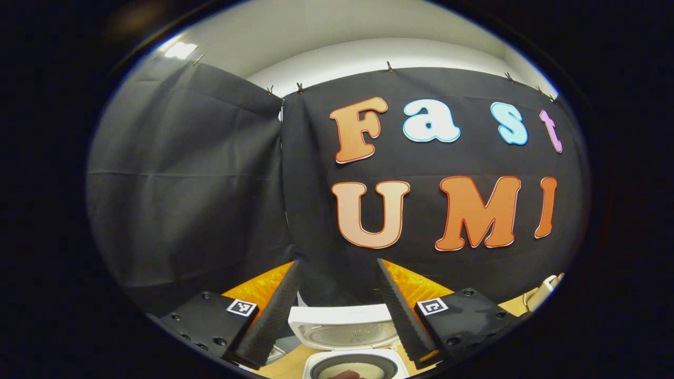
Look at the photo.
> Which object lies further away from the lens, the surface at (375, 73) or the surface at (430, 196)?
the surface at (375, 73)
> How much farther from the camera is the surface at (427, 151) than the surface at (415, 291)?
approx. 0.471 metres
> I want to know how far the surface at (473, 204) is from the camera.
approx. 0.443 metres
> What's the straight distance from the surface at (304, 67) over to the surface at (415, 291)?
approx. 1.471 metres
